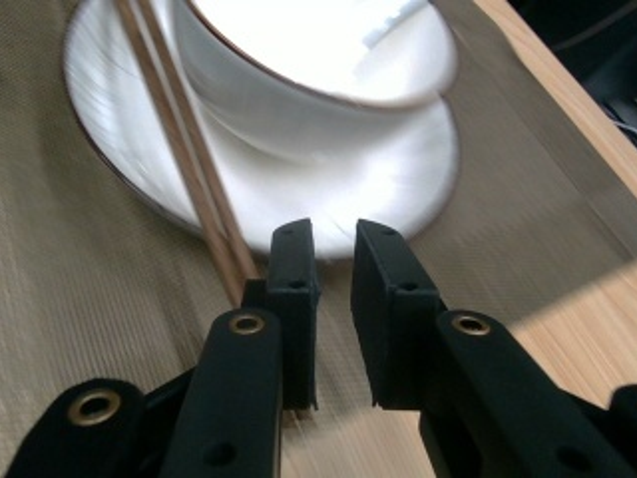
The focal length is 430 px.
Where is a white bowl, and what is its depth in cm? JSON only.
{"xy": [313, 94], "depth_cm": 13.5}
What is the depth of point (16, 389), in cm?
13.7
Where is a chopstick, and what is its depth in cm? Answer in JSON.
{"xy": [221, 232], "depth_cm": 15.9}
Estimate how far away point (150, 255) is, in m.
0.17
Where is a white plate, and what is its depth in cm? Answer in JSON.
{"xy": [385, 186], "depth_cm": 21.3}
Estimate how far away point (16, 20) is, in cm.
20.9
